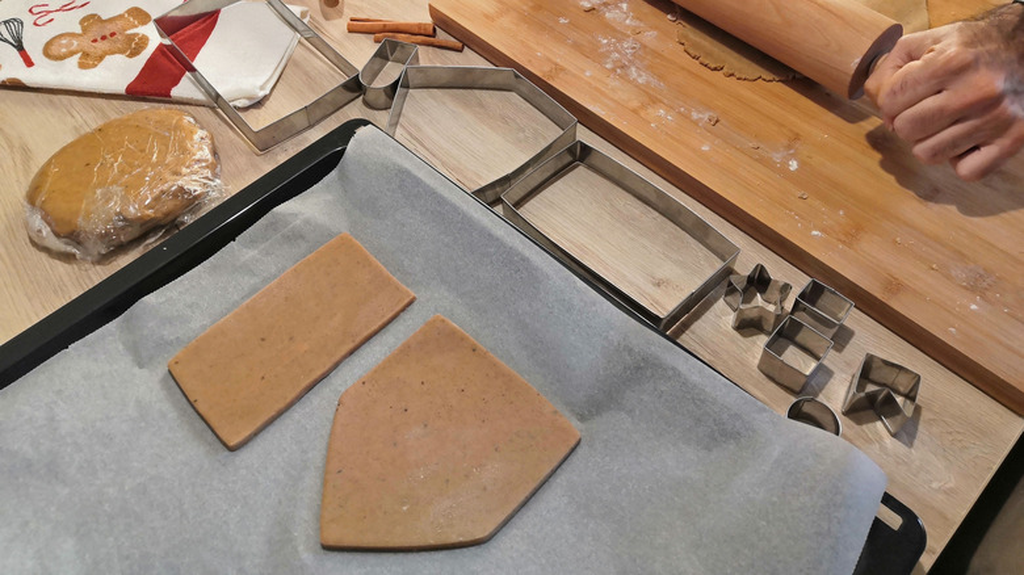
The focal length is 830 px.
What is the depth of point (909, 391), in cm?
45.9
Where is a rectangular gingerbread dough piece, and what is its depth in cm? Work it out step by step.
Position in the image: (286, 339)
Opposite edges: (194, 407), (381, 265)
Span in pixels = √((381 - 194)² + (407 - 265)²) = 235 px
Actual span ≈ 13.0 cm
Distance = focal length · actual span / span in pixels = 830 · 13.0 / 235 = 45.9 cm
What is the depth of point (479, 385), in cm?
44.9
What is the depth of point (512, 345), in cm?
46.5
